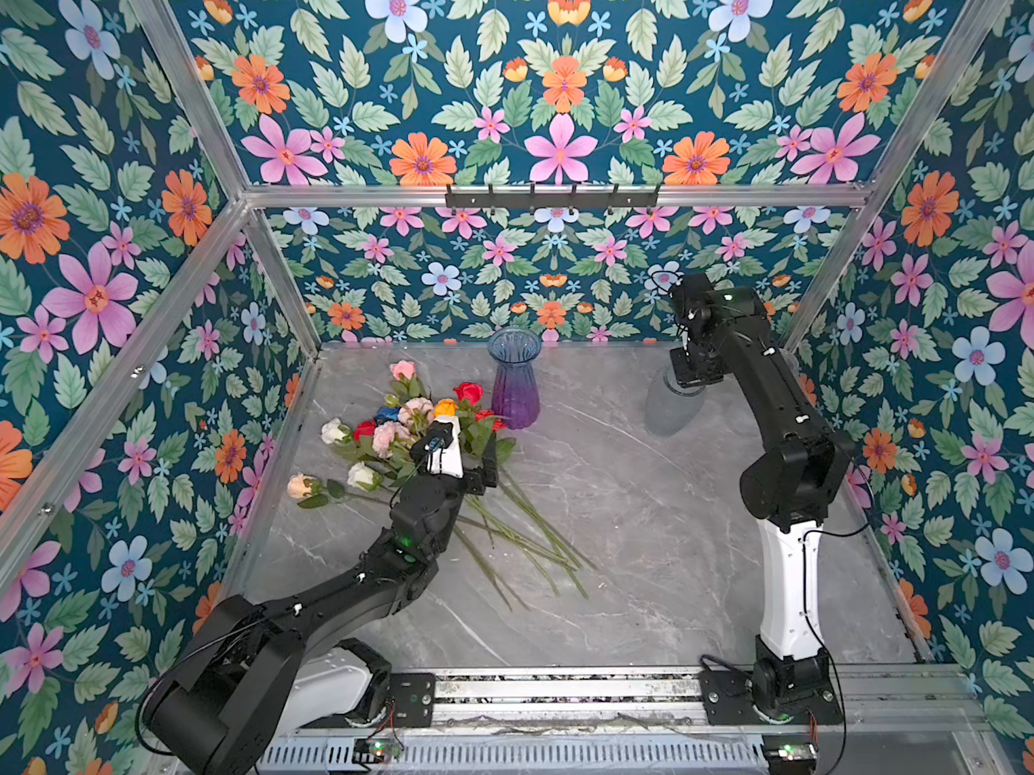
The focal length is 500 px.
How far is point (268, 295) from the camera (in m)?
1.080
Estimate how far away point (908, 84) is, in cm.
81.7
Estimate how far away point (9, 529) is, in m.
0.518
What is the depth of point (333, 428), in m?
1.026
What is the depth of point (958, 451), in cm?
78.9
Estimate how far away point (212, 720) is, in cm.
41.4
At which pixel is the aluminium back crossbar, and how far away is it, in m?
(558, 198), 0.932 m
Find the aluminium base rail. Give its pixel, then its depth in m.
(554, 722), 0.737 m
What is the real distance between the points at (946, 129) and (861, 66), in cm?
17.4
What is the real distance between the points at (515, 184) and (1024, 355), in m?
0.823
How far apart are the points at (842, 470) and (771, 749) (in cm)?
44.6
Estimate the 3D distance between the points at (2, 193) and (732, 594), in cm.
112.8
